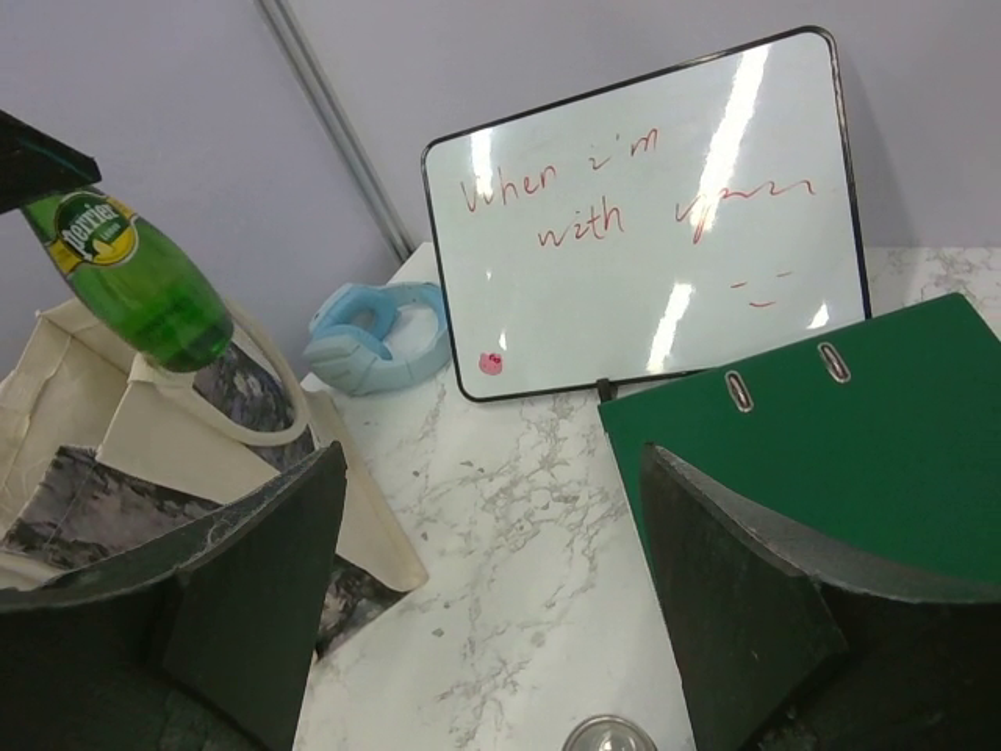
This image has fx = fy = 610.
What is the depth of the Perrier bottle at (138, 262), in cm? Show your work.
Actual size ≈ 6.5 cm
Opposite edges: (91, 310), (165, 236)
Size in the image = sqrt((165 - 91)^2 + (310 - 236)^2) = 105 px
Depth = focal length * actual size / size in the image = 610 * 6.5 / 105 = 37.8 cm
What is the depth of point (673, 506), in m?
0.121
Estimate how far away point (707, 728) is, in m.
0.103
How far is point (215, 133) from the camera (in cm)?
79.1
